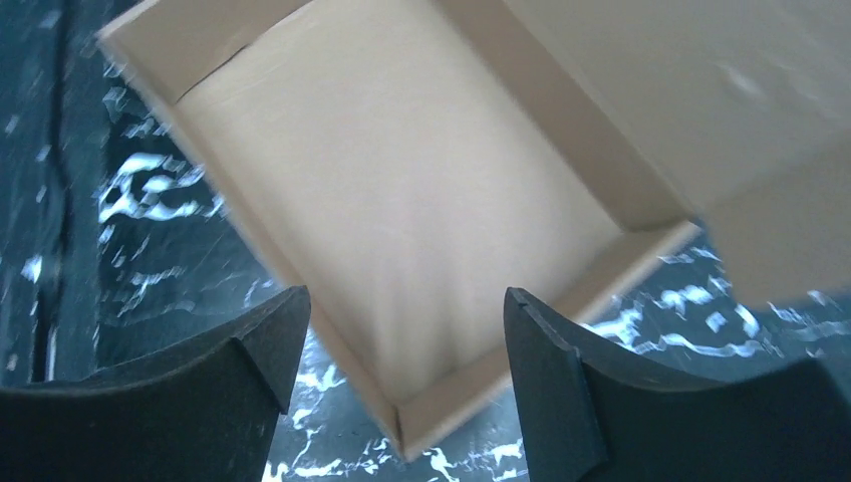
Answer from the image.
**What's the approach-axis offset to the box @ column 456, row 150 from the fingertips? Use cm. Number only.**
14.4

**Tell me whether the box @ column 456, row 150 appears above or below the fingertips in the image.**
above

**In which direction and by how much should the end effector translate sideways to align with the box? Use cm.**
2.9 right

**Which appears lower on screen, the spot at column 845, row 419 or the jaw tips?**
the spot at column 845, row 419

